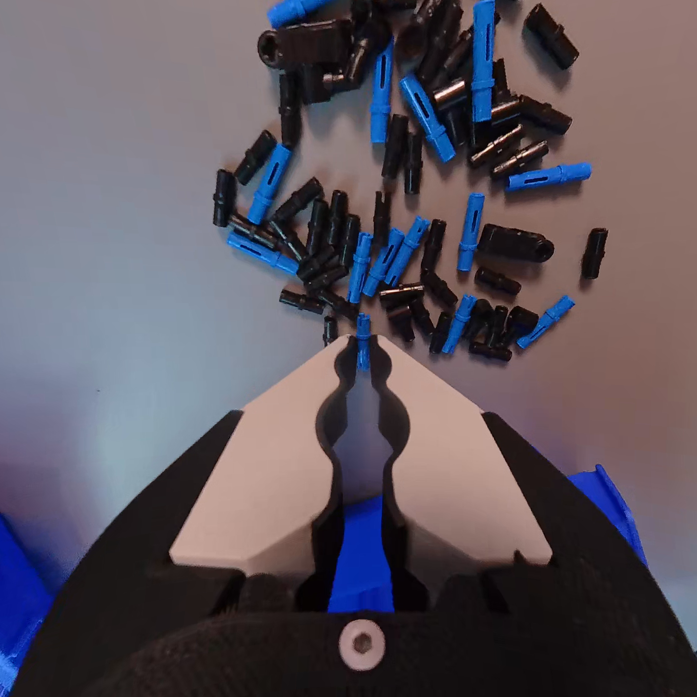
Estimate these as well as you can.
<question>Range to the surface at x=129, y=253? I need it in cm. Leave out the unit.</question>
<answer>14.0</answer>
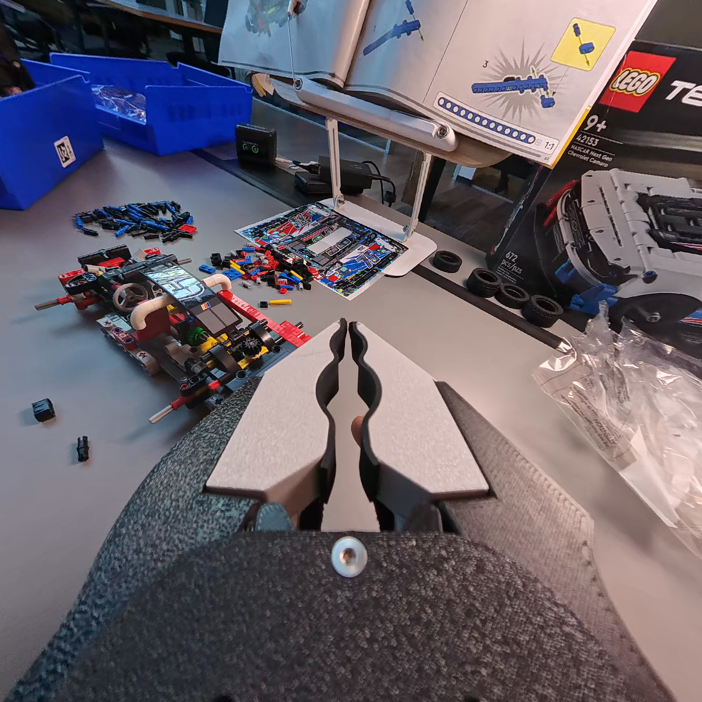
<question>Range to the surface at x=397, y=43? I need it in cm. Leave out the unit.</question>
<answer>29.2</answer>
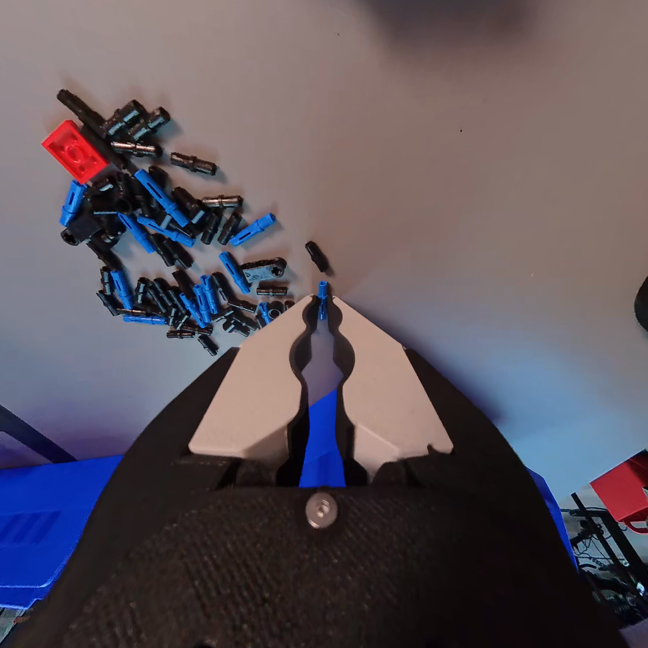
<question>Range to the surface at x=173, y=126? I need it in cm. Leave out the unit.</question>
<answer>10.3</answer>
